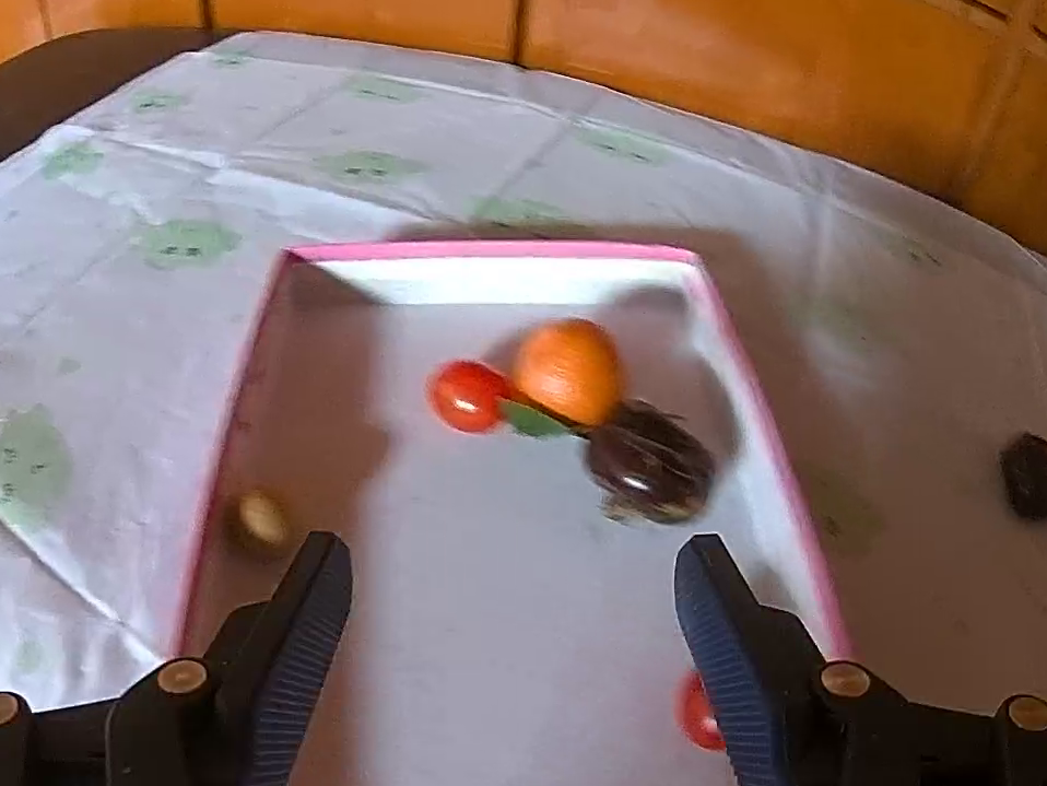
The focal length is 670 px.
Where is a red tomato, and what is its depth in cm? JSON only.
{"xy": [463, 390], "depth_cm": 23.8}
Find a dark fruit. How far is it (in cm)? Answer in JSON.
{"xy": [1035, 474], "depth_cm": 23.1}
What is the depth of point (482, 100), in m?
0.459
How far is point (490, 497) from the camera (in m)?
0.230
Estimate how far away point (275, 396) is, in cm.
25.4
